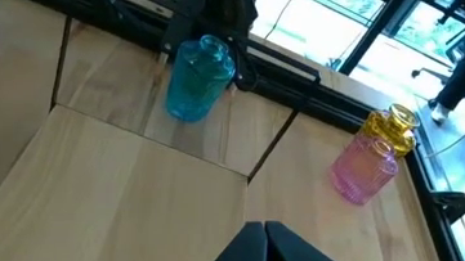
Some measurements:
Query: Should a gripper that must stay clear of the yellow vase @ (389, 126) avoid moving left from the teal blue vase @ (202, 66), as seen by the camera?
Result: no
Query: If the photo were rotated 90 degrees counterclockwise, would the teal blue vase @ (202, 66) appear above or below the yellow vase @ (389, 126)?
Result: below
